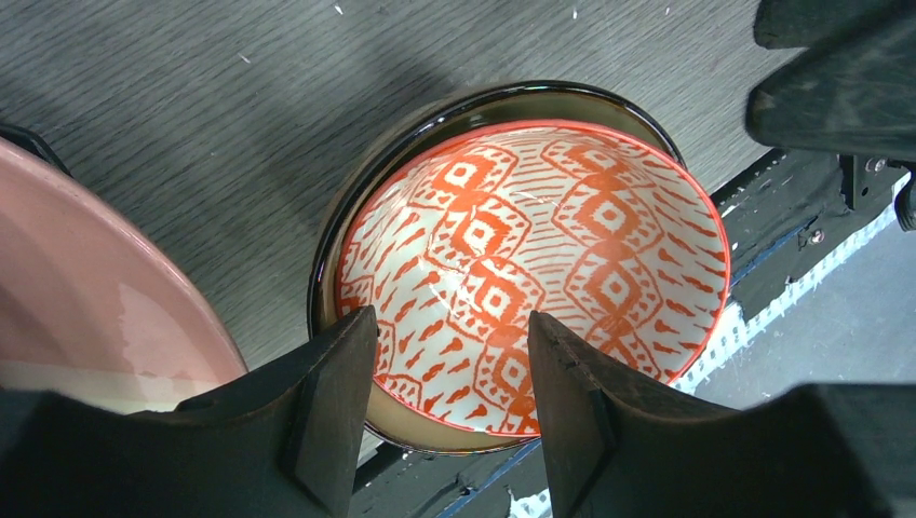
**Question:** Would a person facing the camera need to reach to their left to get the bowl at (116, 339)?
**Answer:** no

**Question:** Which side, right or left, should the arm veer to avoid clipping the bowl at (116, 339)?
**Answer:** right

